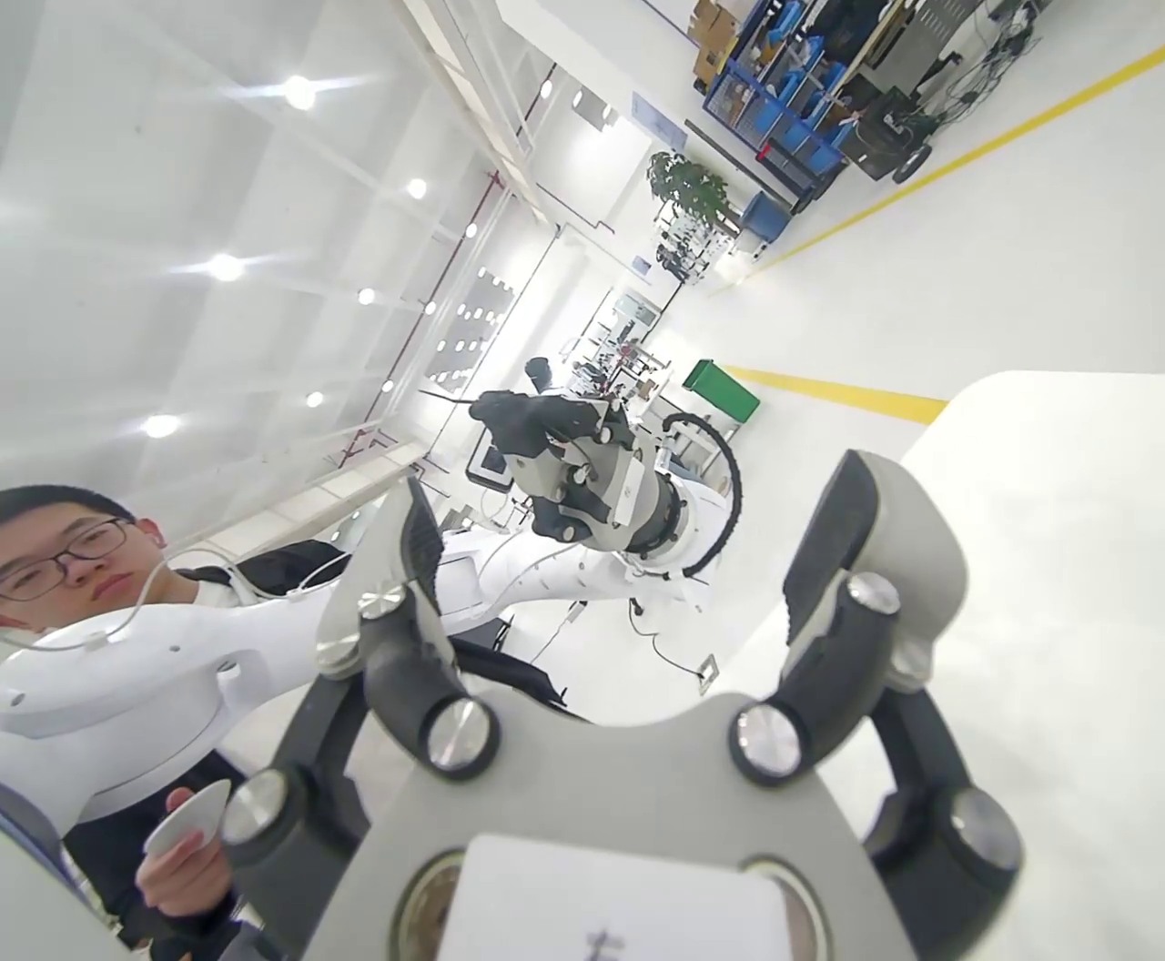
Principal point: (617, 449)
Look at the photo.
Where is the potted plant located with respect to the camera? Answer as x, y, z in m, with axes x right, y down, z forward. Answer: (0.910, -3.845, 5.787)
